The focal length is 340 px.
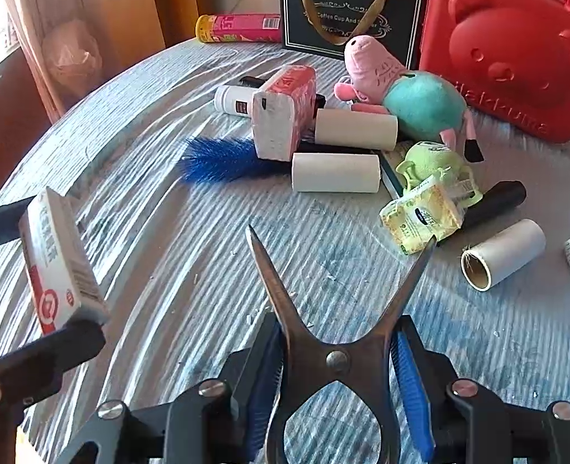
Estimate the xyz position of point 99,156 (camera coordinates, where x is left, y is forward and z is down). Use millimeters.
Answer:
(308, 497, -122)

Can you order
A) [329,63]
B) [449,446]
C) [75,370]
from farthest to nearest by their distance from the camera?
[329,63]
[75,370]
[449,446]

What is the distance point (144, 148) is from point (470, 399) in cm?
54.3

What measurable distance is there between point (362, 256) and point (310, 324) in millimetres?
95

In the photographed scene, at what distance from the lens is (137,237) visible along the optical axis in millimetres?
394

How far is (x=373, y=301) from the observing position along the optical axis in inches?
13.09

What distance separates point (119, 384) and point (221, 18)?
0.714 m

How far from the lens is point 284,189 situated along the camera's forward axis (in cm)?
42.6

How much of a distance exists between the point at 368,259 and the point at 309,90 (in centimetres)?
22.6

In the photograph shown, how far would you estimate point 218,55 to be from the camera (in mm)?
663

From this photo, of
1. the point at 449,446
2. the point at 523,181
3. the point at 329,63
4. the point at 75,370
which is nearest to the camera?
the point at 449,446

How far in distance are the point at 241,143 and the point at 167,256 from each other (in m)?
0.172

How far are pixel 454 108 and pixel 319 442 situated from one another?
39.0 centimetres

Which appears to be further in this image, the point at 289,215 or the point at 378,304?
the point at 289,215

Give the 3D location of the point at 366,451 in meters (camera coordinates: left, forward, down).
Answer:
(-0.064, 0.250, 0.192)

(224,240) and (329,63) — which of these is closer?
(224,240)

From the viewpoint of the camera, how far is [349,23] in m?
0.532

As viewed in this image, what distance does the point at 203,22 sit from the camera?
0.659 m

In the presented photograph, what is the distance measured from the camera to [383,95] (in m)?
0.413

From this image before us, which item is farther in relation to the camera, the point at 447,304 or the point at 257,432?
the point at 447,304

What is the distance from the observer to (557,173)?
0.407 metres

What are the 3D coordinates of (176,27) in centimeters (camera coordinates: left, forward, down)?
(32.6, 81.2, -56.8)

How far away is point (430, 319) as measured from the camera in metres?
0.313
